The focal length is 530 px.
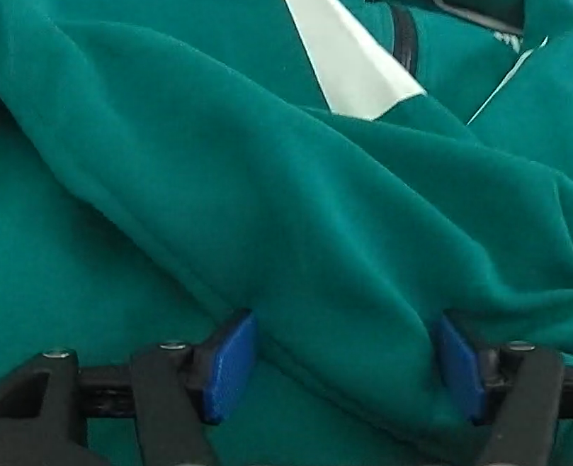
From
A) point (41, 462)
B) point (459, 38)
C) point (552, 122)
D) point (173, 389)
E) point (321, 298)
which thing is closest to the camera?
point (41, 462)

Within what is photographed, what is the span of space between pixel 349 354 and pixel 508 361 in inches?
1.79

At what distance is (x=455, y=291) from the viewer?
0.150 meters

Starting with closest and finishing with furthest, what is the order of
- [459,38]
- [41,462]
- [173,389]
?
[41,462] < [173,389] < [459,38]

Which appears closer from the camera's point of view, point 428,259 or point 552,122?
point 428,259

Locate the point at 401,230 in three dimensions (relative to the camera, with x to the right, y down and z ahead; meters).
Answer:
(0.034, -0.001, 0.154)

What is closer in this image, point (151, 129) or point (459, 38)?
point (151, 129)

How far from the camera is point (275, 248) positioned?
15.3cm

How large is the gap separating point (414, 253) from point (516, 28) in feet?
1.015

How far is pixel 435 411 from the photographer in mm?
130

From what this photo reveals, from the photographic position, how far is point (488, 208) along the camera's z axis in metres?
0.166

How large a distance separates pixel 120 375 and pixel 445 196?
4.70 inches

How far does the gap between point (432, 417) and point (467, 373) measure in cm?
2.8

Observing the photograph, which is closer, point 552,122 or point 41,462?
point 41,462

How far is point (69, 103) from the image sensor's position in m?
0.177

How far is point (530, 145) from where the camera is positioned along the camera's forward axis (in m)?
0.242

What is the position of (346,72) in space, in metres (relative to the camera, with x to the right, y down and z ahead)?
(0.028, -0.076, 0.240)

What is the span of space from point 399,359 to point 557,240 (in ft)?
0.230

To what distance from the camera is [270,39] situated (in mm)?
244

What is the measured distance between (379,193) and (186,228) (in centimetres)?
6.0

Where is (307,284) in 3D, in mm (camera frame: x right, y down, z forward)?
(6, 15, 147)

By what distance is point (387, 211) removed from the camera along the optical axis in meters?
0.155

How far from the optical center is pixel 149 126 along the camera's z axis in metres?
0.172
